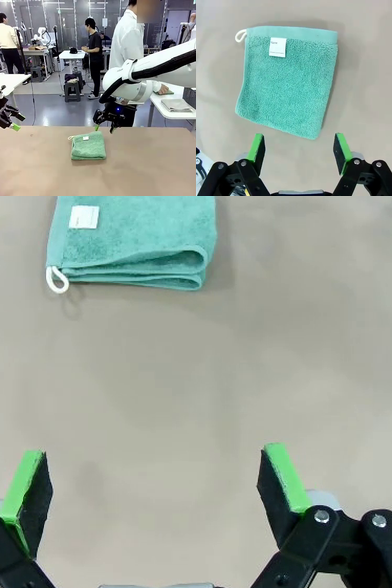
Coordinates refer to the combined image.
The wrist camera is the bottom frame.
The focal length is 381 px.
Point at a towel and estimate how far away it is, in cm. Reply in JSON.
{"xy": [132, 224], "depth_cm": 40.6}
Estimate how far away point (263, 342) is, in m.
0.377
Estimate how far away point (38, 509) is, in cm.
10.9
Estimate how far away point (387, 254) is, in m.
0.442
